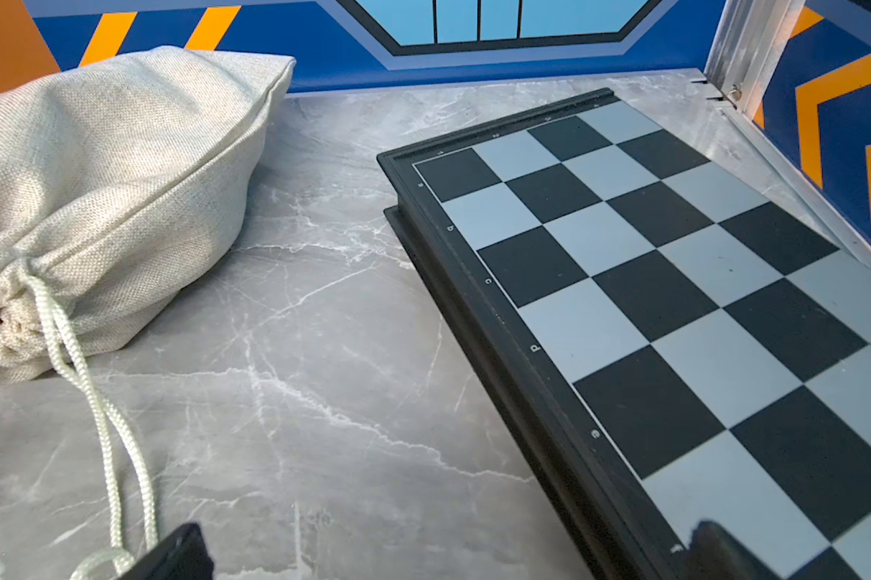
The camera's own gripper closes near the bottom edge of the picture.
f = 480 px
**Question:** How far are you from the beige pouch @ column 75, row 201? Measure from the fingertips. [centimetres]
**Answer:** 19.2 cm

